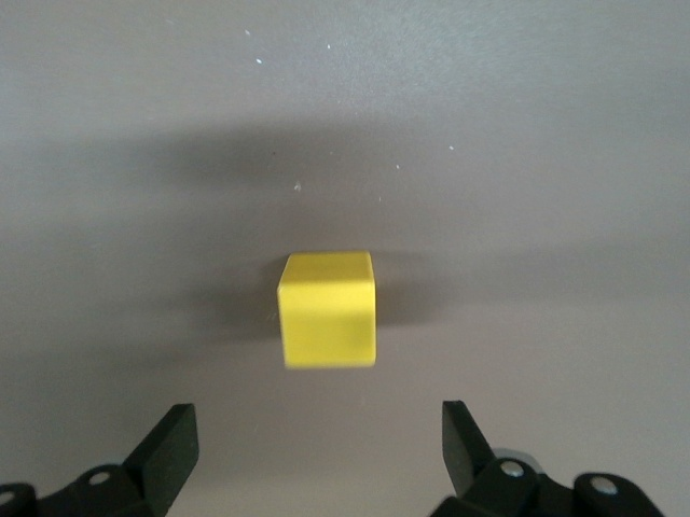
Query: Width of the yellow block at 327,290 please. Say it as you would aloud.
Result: Five centimetres.
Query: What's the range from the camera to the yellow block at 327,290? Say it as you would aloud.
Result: Twenty-one centimetres.
